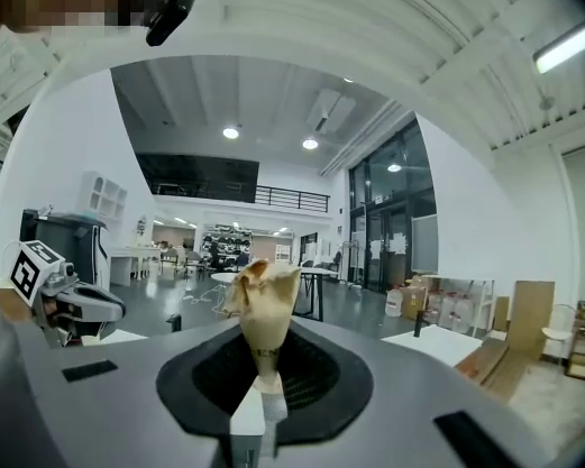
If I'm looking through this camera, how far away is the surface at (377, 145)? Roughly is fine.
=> around 484 cm
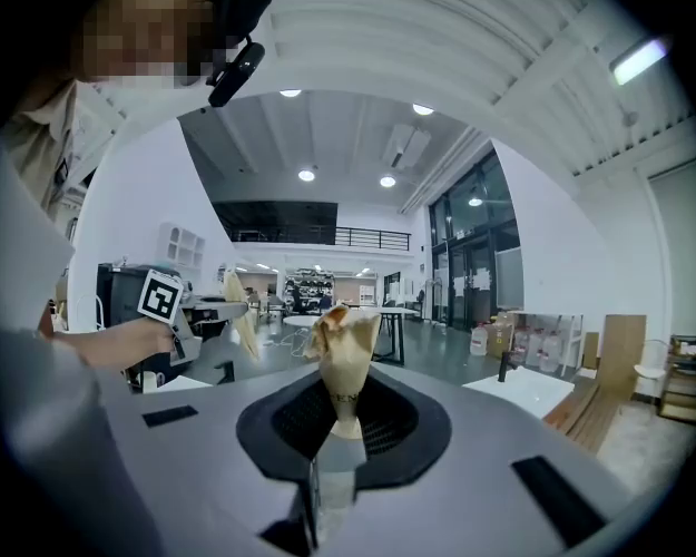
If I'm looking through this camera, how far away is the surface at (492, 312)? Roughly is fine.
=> around 315 cm
